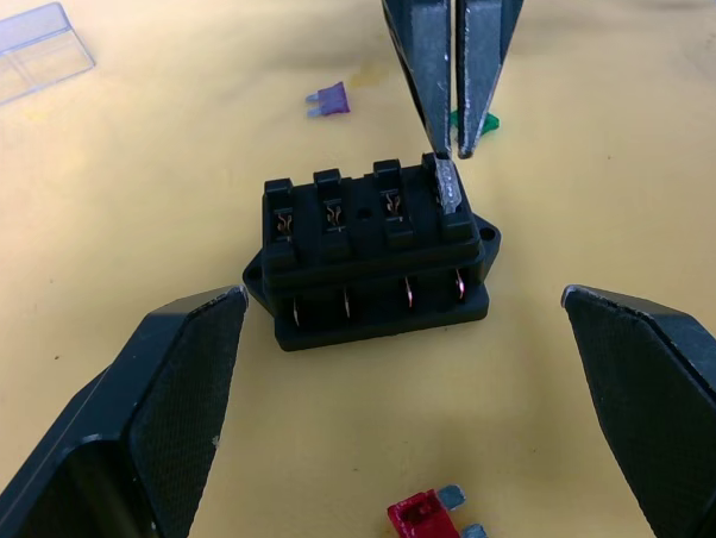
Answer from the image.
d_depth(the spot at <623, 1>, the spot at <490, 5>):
12 centimeters
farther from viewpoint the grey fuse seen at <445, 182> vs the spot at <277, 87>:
The spot at <277, 87>
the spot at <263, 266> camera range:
13 centimeters
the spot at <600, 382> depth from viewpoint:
9 centimeters
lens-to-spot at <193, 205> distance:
18 centimeters
